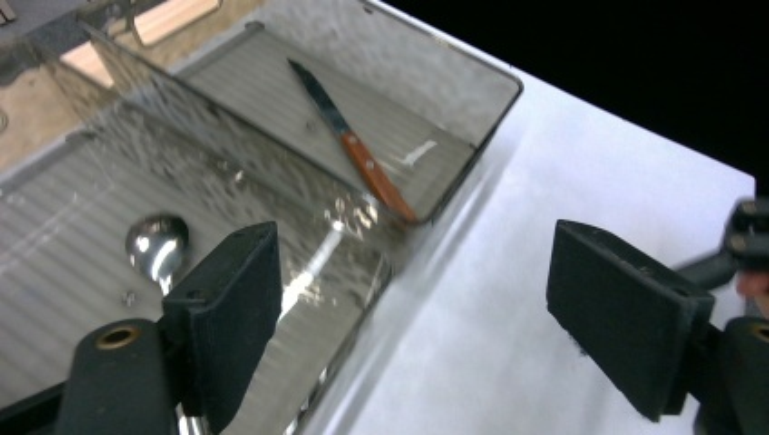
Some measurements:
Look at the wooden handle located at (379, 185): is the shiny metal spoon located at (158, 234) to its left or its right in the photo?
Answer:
left
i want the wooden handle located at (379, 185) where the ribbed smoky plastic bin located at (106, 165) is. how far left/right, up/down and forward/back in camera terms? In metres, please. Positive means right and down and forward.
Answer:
-0.196, -0.013, -0.015
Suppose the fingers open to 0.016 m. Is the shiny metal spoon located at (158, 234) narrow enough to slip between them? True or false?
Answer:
False.
